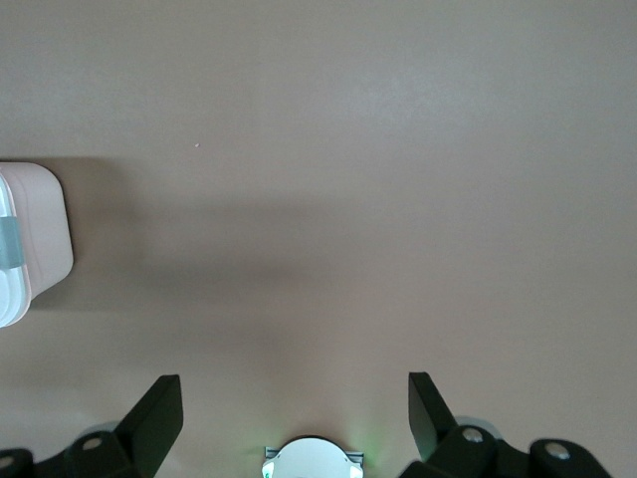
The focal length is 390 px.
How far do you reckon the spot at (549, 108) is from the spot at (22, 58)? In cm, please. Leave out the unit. 78.1
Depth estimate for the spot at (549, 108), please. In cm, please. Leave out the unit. 55.5
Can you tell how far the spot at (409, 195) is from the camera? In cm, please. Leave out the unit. 59.5
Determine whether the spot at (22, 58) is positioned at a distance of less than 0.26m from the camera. no
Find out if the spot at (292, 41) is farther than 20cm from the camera yes
